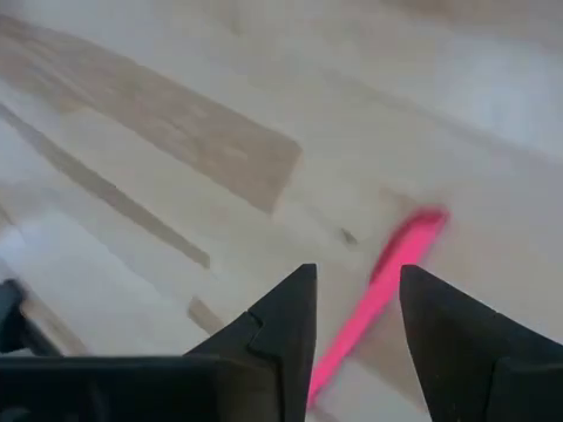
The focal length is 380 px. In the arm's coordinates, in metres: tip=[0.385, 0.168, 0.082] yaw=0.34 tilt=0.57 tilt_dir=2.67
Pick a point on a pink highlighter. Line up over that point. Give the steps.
Pink highlighter: at (414, 236)
Going straight down, the gripper lands at: (418, 256)
Gap right in the picture ≈ -0.001 m
Gap up in the picture ≈ 0.011 m
Picture right, in the arm's axes = (cos(yaw), sin(yaw)) = (cos(0.34), sin(0.34)) = (0.943, 0.333)
Picture up, in the arm's axes = (-sin(yaw), cos(yaw)) = (-0.333, 0.943)
Move = gap right · picture right + gap up · picture up = -0.001 · (0.943, 0.333) + 0.011 · (-0.333, 0.943) = (-0.005, 0.010) m
Goal = tip + move = (0.385, 0.168) + (-0.005, 0.010) = (0.380, 0.178) m
Distance to move = √((-0.005)² + 0.010²) = 0.011 m
Lined up already (within 0.02 m)? 0.011 < 0.02, so yes
